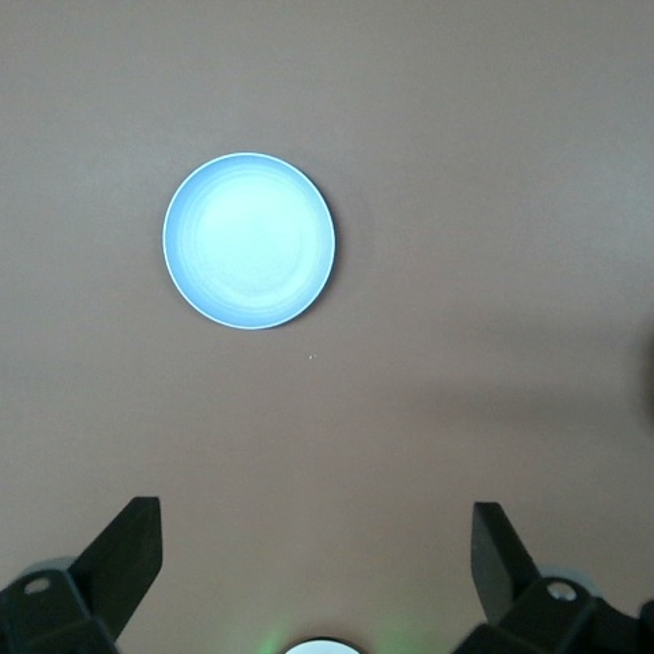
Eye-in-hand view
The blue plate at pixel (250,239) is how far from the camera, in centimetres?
approx. 61.8 cm

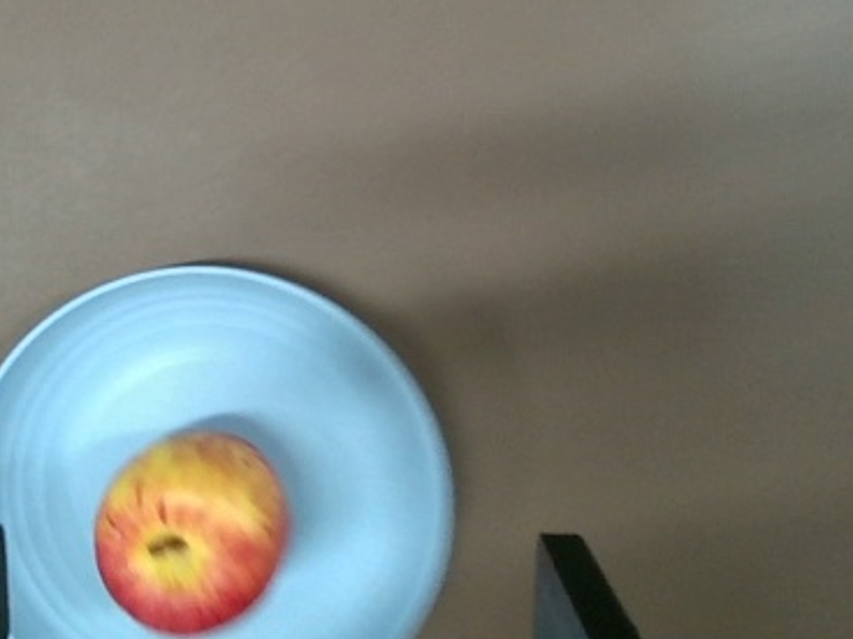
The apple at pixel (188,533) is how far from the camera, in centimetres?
approx. 32.4 cm

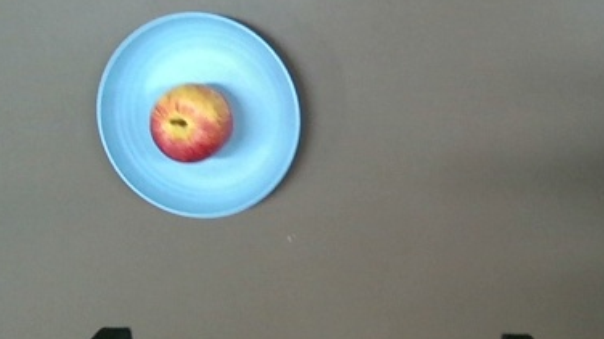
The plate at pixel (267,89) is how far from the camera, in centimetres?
approx. 60.2 cm

